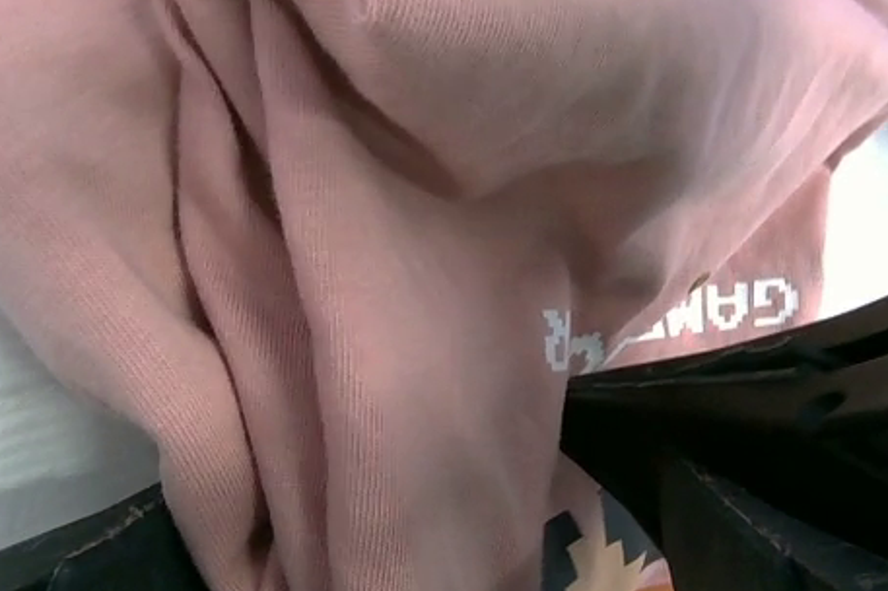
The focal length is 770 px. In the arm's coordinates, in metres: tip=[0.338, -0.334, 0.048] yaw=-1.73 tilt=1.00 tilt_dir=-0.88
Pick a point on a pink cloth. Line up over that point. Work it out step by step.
Pink cloth: pixel (294, 179)
Where the gripper would land: (449, 472)
Error right in the image ≈ -0.037 m
Error up in the image ≈ 0.053 m
Image right, in the arm's axes = (cos(yaw), sin(yaw)) = (cos(-1.73), sin(-1.73)) = (-0.159, -0.987)
Image up, in the arm's axes = (-sin(yaw), cos(yaw)) = (0.987, -0.159)
Move = error right × image right + error up × image up = -0.037 × (-0.159, -0.987) + 0.053 × (0.987, -0.159) = (0.058, 0.028) m
Target = tip + move = (0.338, -0.334) + (0.058, 0.028) = (0.396, -0.306) m
Length of the move = √(0.058² + 0.028²) = 0.064 m
Lined up to begin with (within 0.02 m)? 0.064 ≥ 0.02, so no
